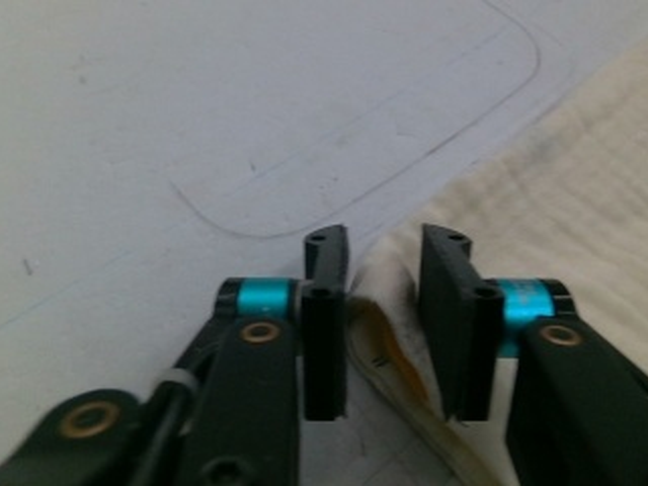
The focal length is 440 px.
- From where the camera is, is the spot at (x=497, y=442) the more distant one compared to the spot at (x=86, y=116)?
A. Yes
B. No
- B. No
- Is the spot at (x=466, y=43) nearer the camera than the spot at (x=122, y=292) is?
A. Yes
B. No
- B. No
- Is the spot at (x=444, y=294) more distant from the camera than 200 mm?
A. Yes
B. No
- B. No
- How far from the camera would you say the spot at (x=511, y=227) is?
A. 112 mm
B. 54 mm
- A. 112 mm
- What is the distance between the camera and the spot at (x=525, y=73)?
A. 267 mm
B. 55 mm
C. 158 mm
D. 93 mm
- C. 158 mm
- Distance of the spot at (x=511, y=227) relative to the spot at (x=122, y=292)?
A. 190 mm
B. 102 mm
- B. 102 mm
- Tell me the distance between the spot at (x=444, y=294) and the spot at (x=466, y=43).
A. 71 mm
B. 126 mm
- B. 126 mm
